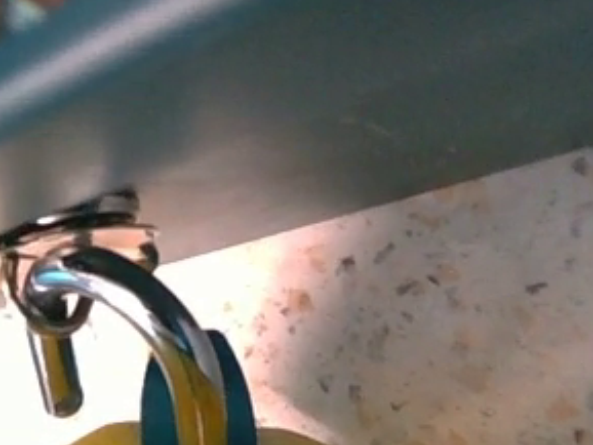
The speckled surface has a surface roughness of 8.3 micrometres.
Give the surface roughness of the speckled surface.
The speckled surface has a roughness of 8.3 micrometres.
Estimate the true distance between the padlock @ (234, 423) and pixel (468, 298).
About 33 millimetres apart.
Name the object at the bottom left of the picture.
A padlock
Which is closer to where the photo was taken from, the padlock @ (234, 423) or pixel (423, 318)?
The nearer one is the padlock @ (234, 423).
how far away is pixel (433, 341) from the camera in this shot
I'd say 99 millimetres.
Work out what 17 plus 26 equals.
43
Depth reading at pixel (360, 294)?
The depth is 104 millimetres.
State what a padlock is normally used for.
It is used to lock things shut so that others can't open them.
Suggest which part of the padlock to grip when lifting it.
Its body
